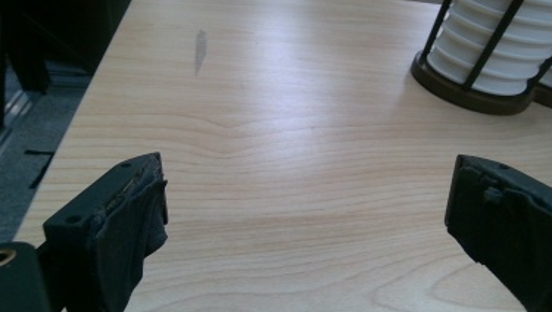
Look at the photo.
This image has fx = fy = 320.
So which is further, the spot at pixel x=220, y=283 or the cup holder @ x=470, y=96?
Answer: The cup holder @ x=470, y=96.
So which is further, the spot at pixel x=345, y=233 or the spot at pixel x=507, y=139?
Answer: The spot at pixel x=507, y=139.
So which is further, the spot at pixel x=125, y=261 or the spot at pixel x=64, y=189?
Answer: The spot at pixel x=64, y=189.
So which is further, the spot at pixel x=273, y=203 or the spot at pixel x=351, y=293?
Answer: The spot at pixel x=273, y=203.
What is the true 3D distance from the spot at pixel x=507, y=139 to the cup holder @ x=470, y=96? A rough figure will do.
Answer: 45 mm.
